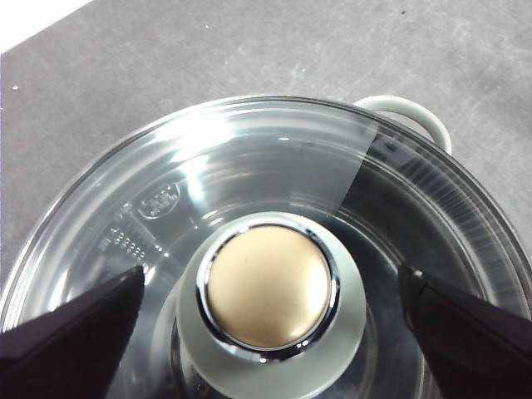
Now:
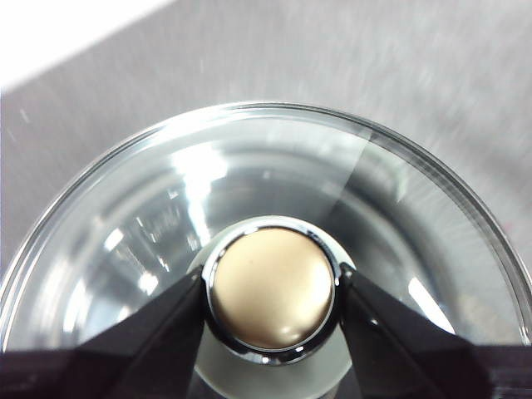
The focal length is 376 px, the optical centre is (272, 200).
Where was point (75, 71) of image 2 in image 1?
[69, 37]
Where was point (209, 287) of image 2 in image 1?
moved
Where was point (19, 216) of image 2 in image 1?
[13, 197]
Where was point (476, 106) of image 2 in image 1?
[519, 64]
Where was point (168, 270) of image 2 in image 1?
[168, 259]
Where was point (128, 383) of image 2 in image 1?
on the gripper
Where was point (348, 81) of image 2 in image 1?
[372, 38]
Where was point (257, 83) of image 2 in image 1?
[268, 44]
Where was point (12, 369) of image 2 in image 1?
on the gripper
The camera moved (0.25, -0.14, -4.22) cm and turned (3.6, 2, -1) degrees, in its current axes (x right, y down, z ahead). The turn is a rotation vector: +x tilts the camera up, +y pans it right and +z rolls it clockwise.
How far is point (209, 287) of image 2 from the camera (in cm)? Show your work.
Same point in image 1: it moved, so can't triangulate
Depth ≈ 11.0 cm
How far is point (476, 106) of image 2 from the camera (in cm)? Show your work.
Same point in image 1: (519, 64)
Lens distortion: small
Corrected for the turn = (519, 64) rotated by (-3.6, -2, 1) degrees = (498, 97)
Shift in x = 498 − 476 = 22 px
Pixels from centre = 498 − 272 = 226 px
Depth = (focal length × move right − pixels from centre × move ahead) / shift = (376 × 0.25 − 226 × (-4.22)) / 22 = (94 − (-953.72)) / 22 = 1047.72 / 22 = 47.6 cm
